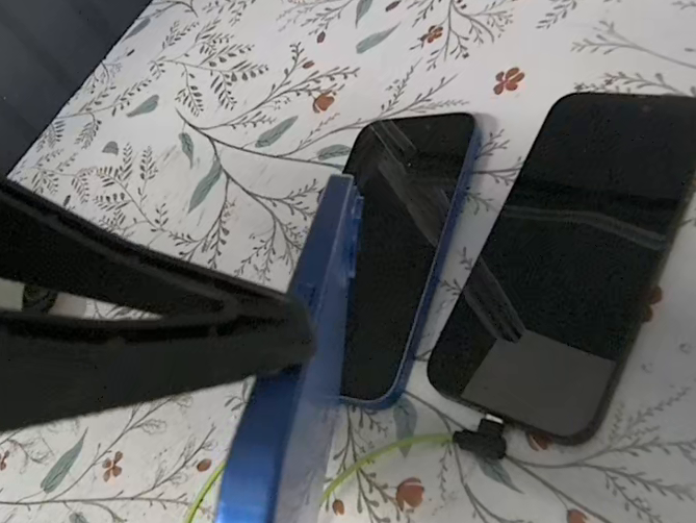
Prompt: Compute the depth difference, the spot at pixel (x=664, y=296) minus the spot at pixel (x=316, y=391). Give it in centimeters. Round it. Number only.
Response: 14

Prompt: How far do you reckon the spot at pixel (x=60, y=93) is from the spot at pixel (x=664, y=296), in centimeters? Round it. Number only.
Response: 56

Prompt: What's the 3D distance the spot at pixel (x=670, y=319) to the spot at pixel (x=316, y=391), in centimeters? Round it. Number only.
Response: 18

